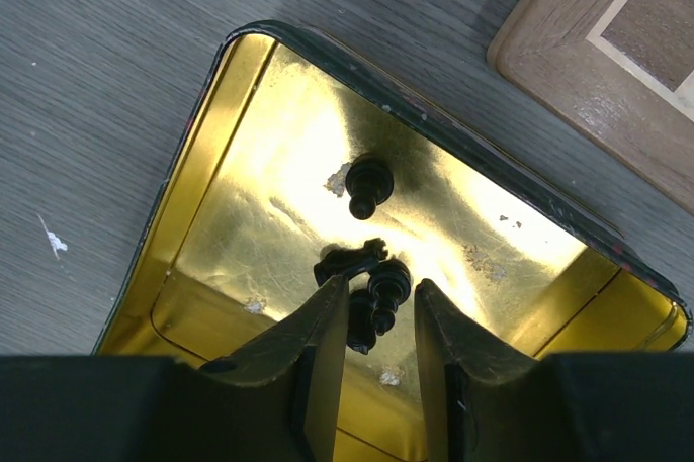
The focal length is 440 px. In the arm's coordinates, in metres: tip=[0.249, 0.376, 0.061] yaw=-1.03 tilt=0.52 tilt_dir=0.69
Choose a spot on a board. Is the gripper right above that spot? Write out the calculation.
Board: pixel (677, 68)
Where the gripper would land: (388, 239)
Gap right in the image ~ 0.092 m
Gap up in the image ~ 0.070 m
Image right, in the arm's axes = (cos(yaw), sin(yaw)) = (cos(-1.03), sin(-1.03)) = (0.515, -0.857)
Image up, in the arm's axes = (-sin(yaw), cos(yaw)) = (0.857, 0.515)
Move = gap right * image right + gap up * image up = 0.092 * (0.515, -0.857) + 0.070 * (0.857, 0.515) = (0.107, -0.043) m
Goal = tip + move = (0.249, 0.376) + (0.107, -0.043) = (0.356, 0.333) m
Distance to move = sqrt(0.107**2 + (-0.043)**2) = 0.115 m
Lined up (within 0.02 m)? 0.115 >= 0.02, so no
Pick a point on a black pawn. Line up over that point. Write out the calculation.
Black pawn: pixel (369, 176)
Where the gripper would land: (388, 239)
Gap right in the image ~ -0.007 m
Gap up in the image ~ 0.030 m
Image right, in the arm's axes = (cos(yaw), sin(yaw)) = (cos(-1.03), sin(-1.03)) = (0.515, -0.857)
Image up, in the arm's axes = (-sin(yaw), cos(yaw)) = (0.857, 0.515)
Move = gap right * image right + gap up * image up = -0.007 * (0.515, -0.857) + 0.030 * (0.857, 0.515) = (0.022, 0.021) m
Goal = tip + move = (0.249, 0.376) + (0.022, 0.021) = (0.271, 0.397) m
Distance to move = sqrt(0.022**2 + 0.021**2) = 0.030 m
Lined up to begin with (within 0.02 m)? 0.030 >= 0.02, so no
